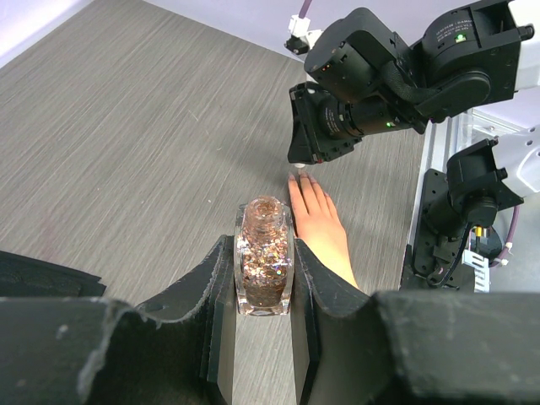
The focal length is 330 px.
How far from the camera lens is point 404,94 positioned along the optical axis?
11.40 inches

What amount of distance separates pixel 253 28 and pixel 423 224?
0.509 metres

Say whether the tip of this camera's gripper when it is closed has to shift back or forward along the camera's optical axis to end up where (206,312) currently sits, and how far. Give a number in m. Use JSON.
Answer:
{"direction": "back", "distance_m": 0.076}

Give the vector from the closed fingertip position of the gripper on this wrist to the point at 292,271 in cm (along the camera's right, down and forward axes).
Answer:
(1.0, 0.4, -4.1)

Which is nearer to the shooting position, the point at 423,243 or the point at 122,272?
the point at 122,272

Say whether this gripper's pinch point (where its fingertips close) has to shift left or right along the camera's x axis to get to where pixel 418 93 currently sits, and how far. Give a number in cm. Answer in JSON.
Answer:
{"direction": "right", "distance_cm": 13.2}

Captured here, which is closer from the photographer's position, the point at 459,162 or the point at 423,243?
the point at 459,162

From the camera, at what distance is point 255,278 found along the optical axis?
110mm

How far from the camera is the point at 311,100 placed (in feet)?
1.258

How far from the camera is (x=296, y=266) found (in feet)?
0.359

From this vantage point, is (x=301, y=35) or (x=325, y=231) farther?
(x=325, y=231)

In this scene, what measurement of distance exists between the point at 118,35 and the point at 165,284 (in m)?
0.493

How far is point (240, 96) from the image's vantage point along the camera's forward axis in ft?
1.920

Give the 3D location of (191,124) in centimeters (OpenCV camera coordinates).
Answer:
(-12.9, -12.9, 53.5)

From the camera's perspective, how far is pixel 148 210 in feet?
1.471

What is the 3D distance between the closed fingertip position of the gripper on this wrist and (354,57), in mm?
208

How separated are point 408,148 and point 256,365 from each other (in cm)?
44.3

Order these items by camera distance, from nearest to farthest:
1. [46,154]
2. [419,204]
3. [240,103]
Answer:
[46,154] → [419,204] → [240,103]

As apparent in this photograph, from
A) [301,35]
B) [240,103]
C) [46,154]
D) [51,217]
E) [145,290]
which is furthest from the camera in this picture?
[240,103]

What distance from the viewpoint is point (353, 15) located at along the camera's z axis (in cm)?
27.6

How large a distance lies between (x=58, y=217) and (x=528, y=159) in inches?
22.08

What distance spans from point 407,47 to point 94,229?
413 mm

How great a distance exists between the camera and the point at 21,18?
1.850ft

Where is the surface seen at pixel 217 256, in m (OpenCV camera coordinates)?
(-0.019, 0.019, 0.119)

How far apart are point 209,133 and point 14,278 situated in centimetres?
31.9

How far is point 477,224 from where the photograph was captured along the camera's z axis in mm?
416

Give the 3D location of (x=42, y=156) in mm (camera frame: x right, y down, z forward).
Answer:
(-323, -67, 463)
